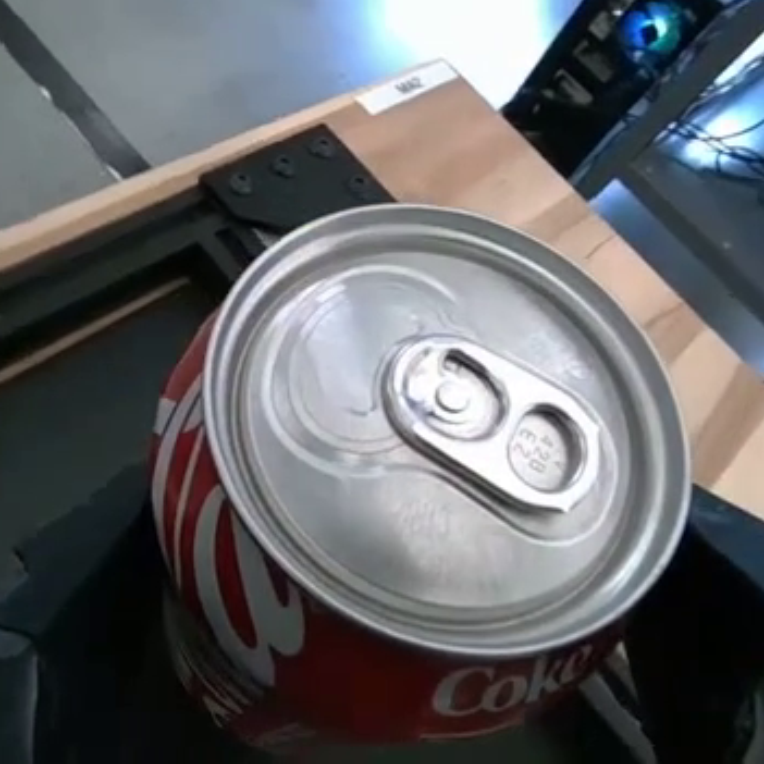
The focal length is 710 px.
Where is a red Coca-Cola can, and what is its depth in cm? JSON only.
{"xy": [419, 451], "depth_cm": 7.4}
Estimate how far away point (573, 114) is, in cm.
162.5
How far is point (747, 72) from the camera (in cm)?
182.7
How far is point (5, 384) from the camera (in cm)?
21.8
